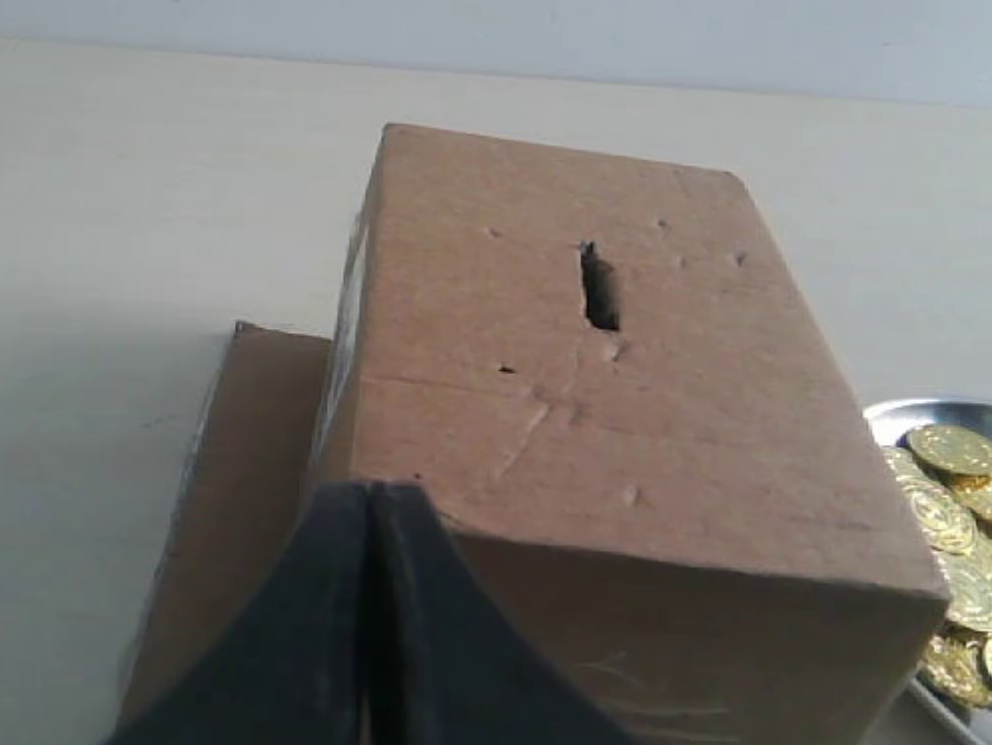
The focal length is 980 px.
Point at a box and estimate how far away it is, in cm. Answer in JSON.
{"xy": [611, 438], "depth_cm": 23.8}
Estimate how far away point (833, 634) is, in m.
0.217
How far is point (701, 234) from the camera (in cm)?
32.4
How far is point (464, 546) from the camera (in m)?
0.210
